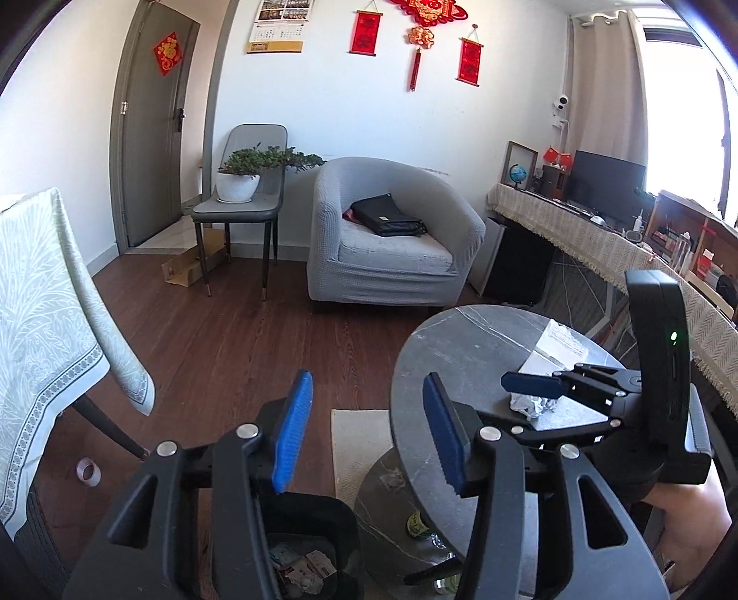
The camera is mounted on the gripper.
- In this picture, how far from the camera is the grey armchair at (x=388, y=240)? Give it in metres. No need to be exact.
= 1.16
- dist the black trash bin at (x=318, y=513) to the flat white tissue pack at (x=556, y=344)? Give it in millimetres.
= 477
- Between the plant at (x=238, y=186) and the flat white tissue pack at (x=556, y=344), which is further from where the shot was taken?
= plant
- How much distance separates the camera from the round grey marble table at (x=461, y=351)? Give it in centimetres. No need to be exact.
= 36
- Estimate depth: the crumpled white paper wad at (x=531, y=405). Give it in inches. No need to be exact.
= 10
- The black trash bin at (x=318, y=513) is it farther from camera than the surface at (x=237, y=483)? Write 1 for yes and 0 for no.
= 1
